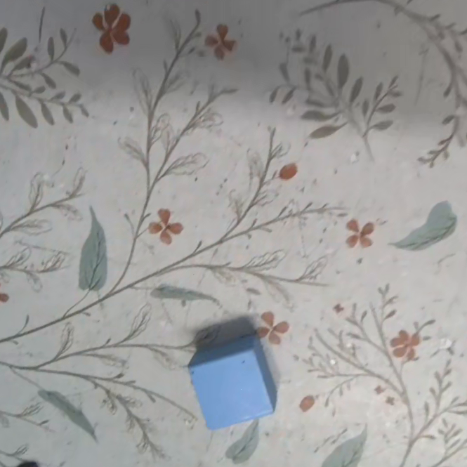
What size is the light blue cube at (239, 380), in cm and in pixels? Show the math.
Real size ≈ 3.3 cm
Edge pixels: (195, 394), (268, 371)
Apparent size = √((268 - 195)² + (394 - 371)²) = 77 px
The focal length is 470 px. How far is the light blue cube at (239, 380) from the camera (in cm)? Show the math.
Depth = focal length × real size / apparent size = 470 × 3.3 / 77 = 20.1 cm
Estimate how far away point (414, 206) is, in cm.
19.6
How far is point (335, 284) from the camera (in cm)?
20.4
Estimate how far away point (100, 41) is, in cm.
19.7
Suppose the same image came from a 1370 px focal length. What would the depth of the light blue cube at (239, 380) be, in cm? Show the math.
Depth = focal length × real size / apparent size = 1370 × 3.3 / 77 = 58.7 cm
